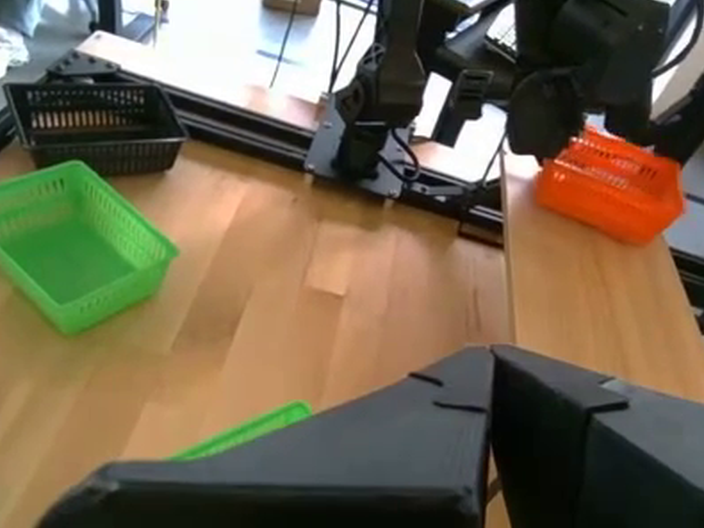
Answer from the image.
Input: right or left: where does the black basket located at (107, 127) have to go to get to the orange basket located at (590, 193)?
Output: right
Input: When the orange basket located at (590, 193) is moved to the green basket located at (72, 243), does it go right or left in the photo?
Output: left
Input: Does the green basket located at (72, 243) stay within the width that fits between gripper fingers opened to 0.35 m? Write 1 for yes and 0 for no.
Output: 1
Input: Vertically in the frame, which direction is the green basket located at (72, 243) from the black basket located at (107, 127): down or up?
Output: down
